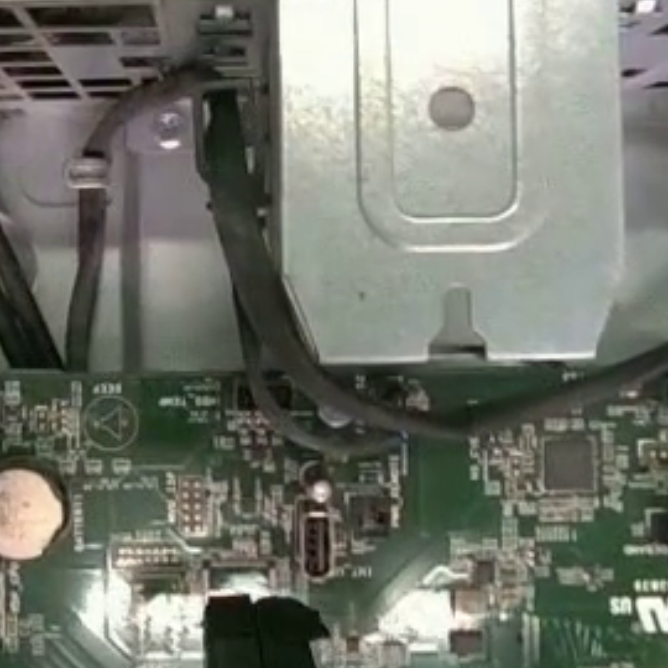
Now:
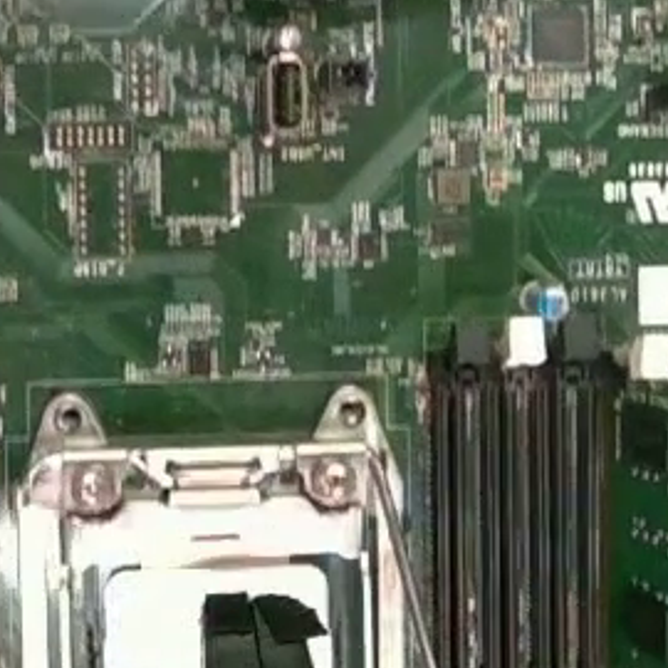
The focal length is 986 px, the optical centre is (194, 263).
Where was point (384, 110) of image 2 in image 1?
[408, 532]
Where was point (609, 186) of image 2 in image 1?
[615, 600]
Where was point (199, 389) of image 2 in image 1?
out of view
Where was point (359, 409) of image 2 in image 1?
out of view
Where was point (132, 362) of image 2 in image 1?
out of view
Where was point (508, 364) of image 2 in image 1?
out of view
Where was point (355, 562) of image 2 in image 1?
out of view
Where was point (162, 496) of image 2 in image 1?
out of view
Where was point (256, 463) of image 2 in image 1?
out of view
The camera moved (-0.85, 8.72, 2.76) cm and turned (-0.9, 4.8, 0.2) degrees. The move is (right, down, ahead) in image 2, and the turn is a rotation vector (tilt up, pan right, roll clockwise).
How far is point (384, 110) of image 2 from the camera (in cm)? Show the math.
Same point in image 1: (408, 532)
Lens distortion: small
Without the rotation = (408, 532) rotated by (0.9, -4.8, -0.2) degrees = (323, 511)
Shift in y = 511 - 110 = 401 px
Pixels from centre = 511 - 263 = 248 px
Depth = (focal length · move down - pixels from centre · move ahead) / shift = (986 · 8.72 - 248 · 2.76) / 401 = (8597.92 - 684.48) / 401 = 7913.44 / 401 = 19.7 cm
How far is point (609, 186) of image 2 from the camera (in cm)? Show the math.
Same point in image 1: (615, 600)
Lens distortion: small
Without the rotation = (615, 600) rotated by (0.9, -4.8, -0.2) degrees = (520, 571)
Shift in y = 571 - 186 = 385 px
Pixels from centre = 571 - 263 = 308 px
Depth = (focal length · move down - pixels from centre · move ahead) / shift = (986 · 8.72 - 308 · 2.76) / 385 = (8597.92 - 850.08) / 385 = 7747.84 / 385 = 20.1 cm
